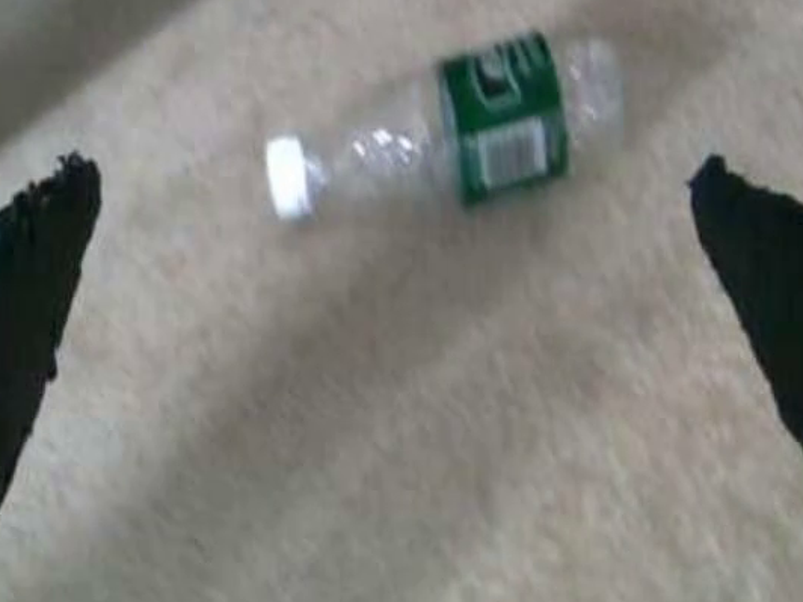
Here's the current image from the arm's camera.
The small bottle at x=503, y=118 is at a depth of 14 inches.
